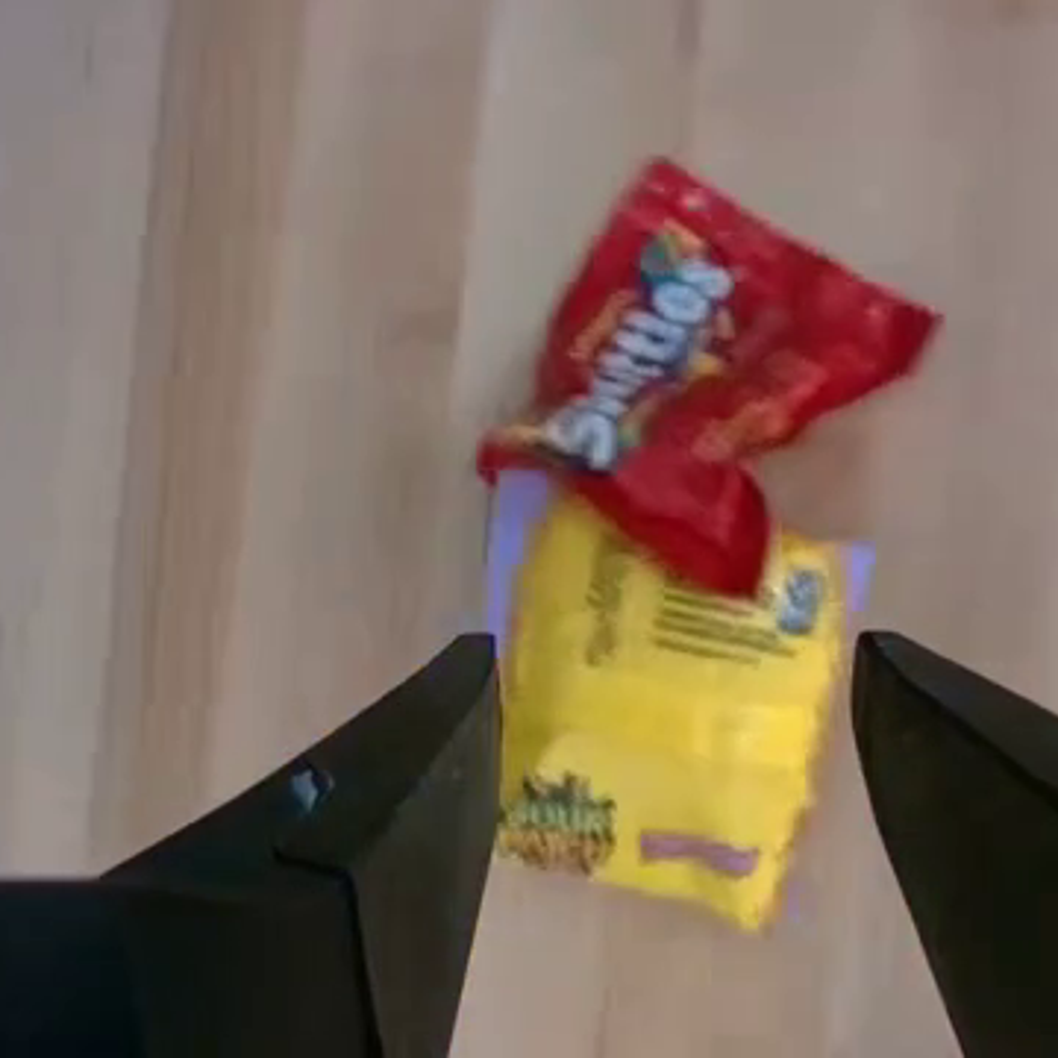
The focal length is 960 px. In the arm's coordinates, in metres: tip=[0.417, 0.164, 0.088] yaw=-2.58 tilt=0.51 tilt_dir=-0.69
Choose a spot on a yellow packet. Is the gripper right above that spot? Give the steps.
Yellow packet: at (662, 706)
Going straight down, the gripper lands at: (735, 668)
Error right in the picture ~ -0.013 m
Error up in the picture ~ -0.008 m
Picture right, in the arm's axes = (cos(yaw), sin(yaw)) = (cos(-2.58), sin(-2.58)) = (-0.846, -0.533)
Picture up, in the arm's axes = (-sin(yaw), cos(yaw)) = (0.533, -0.846)
Move = error right * picture right + error up * picture up = -0.013 * (-0.846, -0.533) + (-0.008) * (0.533, -0.846) = (0.007, 0.014) m
Goal = tip + move = (0.417, 0.164) + (0.007, 0.014) = (0.424, 0.178) m
Length of the move = sqrt(0.007**2 + 0.014**2) = 0.016 m
Lined up (within 0.02 m)? 0.016 < 0.02, so yes
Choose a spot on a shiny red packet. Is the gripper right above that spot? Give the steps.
Shiny red packet: at (706, 365)
Going straight down, the gripper lands at: (735, 668)
Error right in the picture ~ -0.005 m
Error up in the picture ~ 0.058 m
Picture right, in the arm's axes = (cos(yaw), sin(yaw)) = (cos(-2.58), sin(-2.58)) = (-0.846, -0.533)
Picture up, in the arm's axes = (-sin(yaw), cos(yaw)) = (0.533, -0.846)
Move = error right * picture right + error up * picture up = -0.005 * (-0.846, -0.533) + 0.058 * (0.533, -0.846) = (0.035, -0.046) m
Goal = tip + move = (0.417, 0.164) + (0.035, -0.046) = (0.452, 0.118) m
Length of the move = sqrt(0.035**2 + (-0.046)**2) = 0.058 m
Lined up (within 0.02 m)? 0.058 >= 0.02, so no
